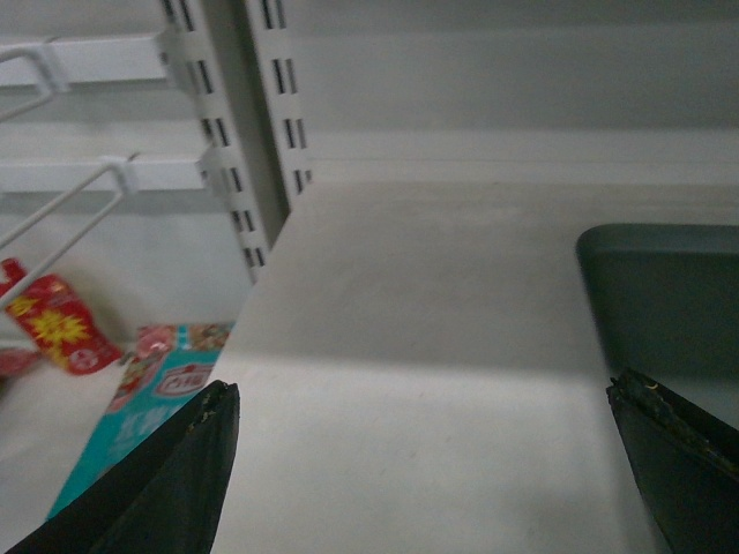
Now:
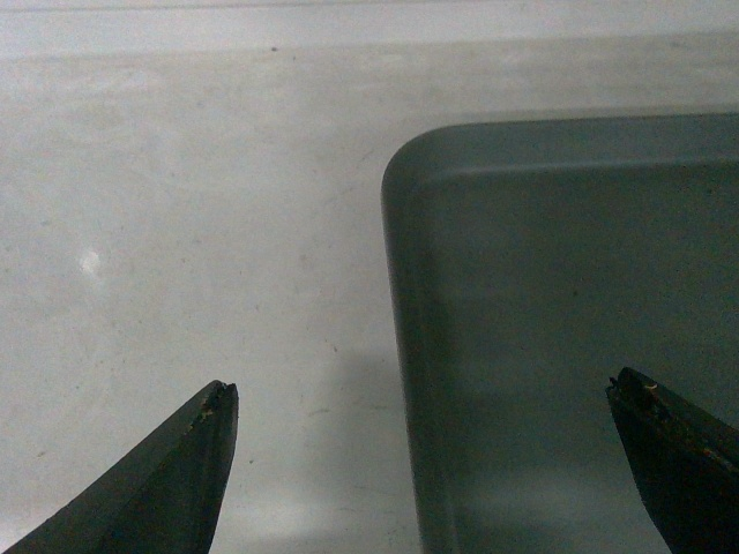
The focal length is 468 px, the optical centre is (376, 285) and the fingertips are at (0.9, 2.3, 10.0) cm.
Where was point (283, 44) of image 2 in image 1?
[500, 180]
